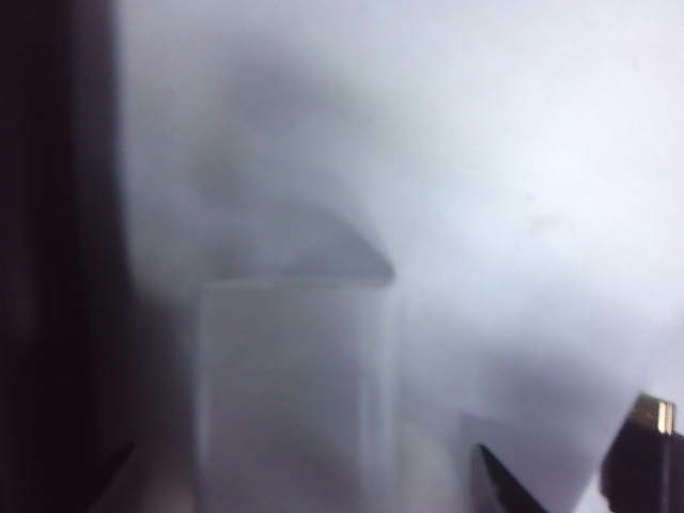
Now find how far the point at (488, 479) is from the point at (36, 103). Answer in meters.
0.12 m.

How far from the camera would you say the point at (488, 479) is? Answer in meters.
0.09 m.

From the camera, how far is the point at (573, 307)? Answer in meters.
0.11 m.

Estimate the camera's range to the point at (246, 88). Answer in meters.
0.12 m.

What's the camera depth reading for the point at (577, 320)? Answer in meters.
0.11 m.

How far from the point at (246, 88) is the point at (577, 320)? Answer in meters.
0.09 m.

